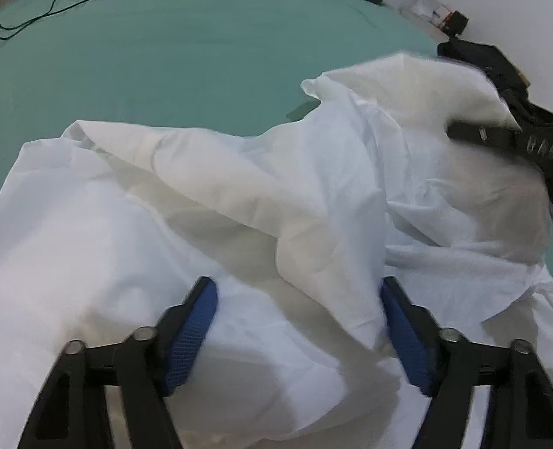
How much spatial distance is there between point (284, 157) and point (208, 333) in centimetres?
9.2

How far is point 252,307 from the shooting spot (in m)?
0.128

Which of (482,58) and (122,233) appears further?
(482,58)

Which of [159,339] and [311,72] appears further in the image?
[311,72]

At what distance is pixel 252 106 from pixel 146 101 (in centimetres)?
8.5

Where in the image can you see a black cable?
(54,8)

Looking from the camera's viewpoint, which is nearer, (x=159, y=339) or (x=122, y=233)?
(x=159, y=339)

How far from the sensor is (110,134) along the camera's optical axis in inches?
5.33

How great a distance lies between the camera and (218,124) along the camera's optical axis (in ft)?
0.587

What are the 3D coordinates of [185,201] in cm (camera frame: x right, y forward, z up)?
(-4.9, 13.9, 1.2)

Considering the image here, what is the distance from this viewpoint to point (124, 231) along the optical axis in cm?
12.3

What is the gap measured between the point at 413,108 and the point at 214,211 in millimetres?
173

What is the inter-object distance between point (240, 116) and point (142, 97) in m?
0.081

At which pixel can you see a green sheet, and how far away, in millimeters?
[195,45], 231 millimeters

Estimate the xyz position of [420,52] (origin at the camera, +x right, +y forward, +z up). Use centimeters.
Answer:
(35.7, 50.4, 43.2)

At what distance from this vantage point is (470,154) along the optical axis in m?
0.163

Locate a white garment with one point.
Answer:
(213,229)

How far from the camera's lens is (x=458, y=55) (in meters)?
0.407

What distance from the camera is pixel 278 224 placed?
123 millimetres

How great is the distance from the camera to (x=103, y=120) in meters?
0.154
